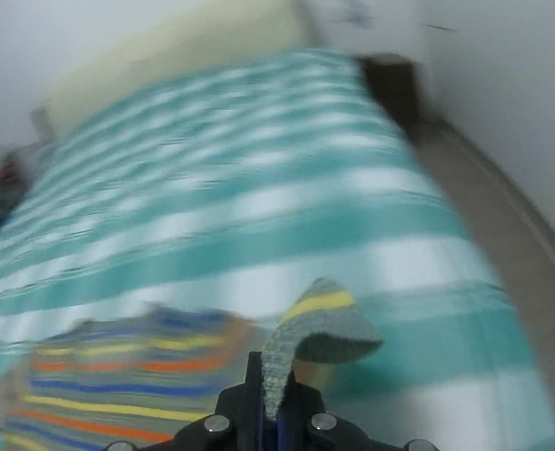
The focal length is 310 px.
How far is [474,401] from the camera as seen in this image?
0.601 ft

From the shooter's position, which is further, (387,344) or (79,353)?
(79,353)

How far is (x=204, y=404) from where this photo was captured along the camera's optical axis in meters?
0.250

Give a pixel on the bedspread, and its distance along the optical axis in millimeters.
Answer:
(212, 160), 707 millimeters

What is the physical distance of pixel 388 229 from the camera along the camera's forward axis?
349 millimetres

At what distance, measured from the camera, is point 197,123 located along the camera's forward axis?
1.051 meters

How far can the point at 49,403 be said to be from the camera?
286 mm

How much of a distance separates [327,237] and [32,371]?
493 mm

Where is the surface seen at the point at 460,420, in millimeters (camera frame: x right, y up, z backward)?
(146, -143, -176)

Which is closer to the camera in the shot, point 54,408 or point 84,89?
point 54,408

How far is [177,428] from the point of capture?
235 millimetres

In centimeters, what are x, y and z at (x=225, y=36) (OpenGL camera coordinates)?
(-23.1, 91.0, -126.9)

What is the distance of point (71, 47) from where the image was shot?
1.315 metres

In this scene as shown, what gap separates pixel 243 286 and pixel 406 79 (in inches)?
51.70

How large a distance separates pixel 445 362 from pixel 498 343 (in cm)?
5.8

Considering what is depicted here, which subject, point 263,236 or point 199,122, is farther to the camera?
point 199,122

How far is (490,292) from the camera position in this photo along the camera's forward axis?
25.4 cm

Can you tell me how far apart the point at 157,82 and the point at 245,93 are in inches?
21.32
